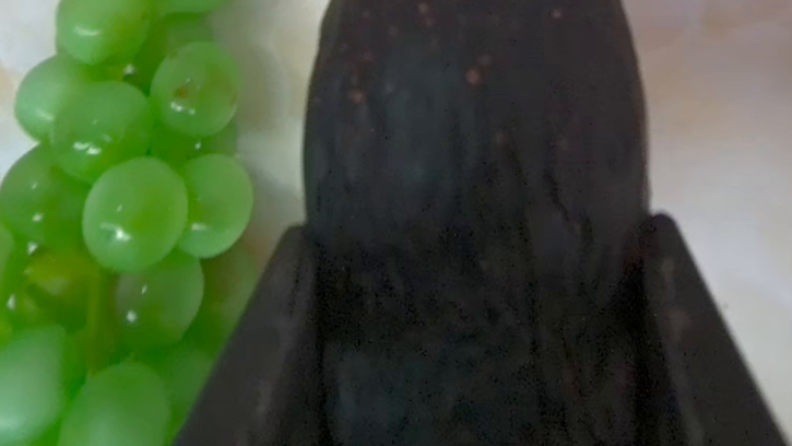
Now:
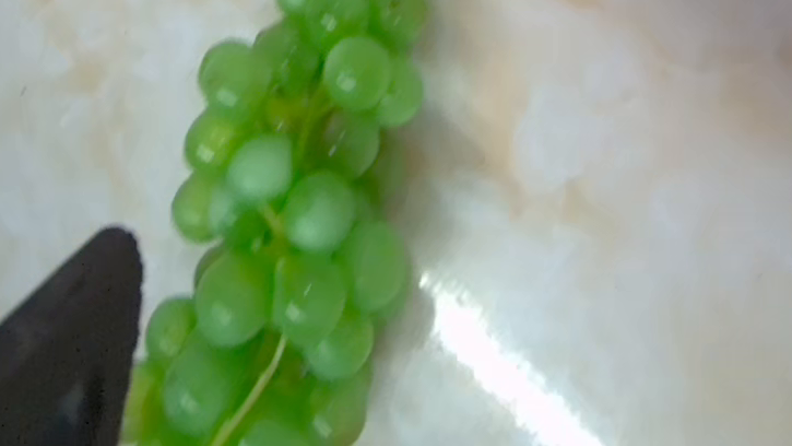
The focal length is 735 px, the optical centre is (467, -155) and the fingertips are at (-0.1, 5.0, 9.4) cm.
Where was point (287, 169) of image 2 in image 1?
[54, 384]
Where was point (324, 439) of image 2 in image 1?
out of view
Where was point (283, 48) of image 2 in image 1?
[32, 196]
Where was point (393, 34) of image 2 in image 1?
[190, 131]
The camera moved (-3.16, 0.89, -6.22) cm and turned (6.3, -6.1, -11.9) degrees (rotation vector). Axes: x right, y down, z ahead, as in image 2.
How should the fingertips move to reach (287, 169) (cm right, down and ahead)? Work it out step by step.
In image 1: (54, 384)
Lens distortion: small
Without the rotation = (54, 384) rotated by (-6.3, 6.1, 11.9) degrees = (12, 384)
Shift in x = 12 − 287 = -275 px
Pixels from centre = 12 − 467 = -455 px
Depth = (focal length × move right − pixels from centre × move ahead) ÷ shift = (735 × (-3.16) − (-455) × (-6.22)) ÷ (-275) = (-2322.6 − 2830.1) ÷ (-275) = -5152.7 ÷ (-275) = 18.7 cm
Right of the camera ≈ -4.6 cm
Down from the camera ≈ 7.7 cm
From the fingertips = (right, down, depth) − fingertips = (-4.6, 7.7, 18.7) − (-0.1, 5.0, 9.4) = (-4.5, 2.7, 9.3) cm
If I closed now, would that point be between the fingertips? no
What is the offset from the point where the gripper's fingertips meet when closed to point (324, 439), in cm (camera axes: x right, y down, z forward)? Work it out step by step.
In image 1: out of view, so can't triangulate
Depth ≈ 18.6 cm
Right of the camera ≈ -3.6 cm
Down from the camera ≈ 14.1 cm
From the fingertips = (right, down, depth) − fingertips = (-3.6, 14.1, 18.6) − (-0.1, 5.0, 9.4) = (-3.5, 9.1, 9.2) cm
If I closed now, would that point be between the fingertips? no
